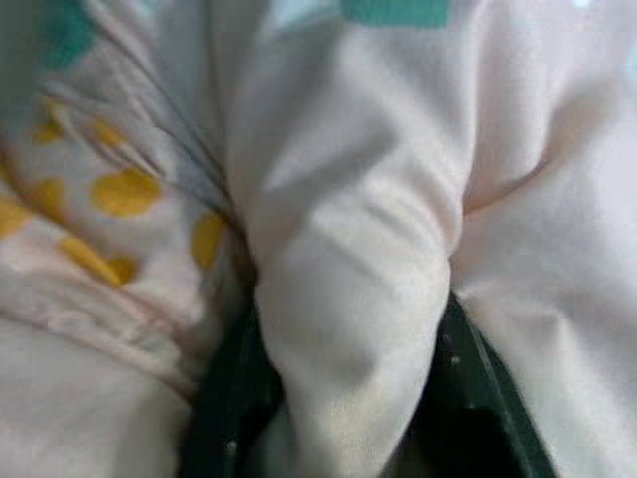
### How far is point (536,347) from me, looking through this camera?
The camera is 3.1 inches from point (536,347).

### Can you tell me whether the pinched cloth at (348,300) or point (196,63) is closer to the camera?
The pinched cloth at (348,300) is closer.

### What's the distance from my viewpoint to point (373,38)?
Depth: 2.8 inches.

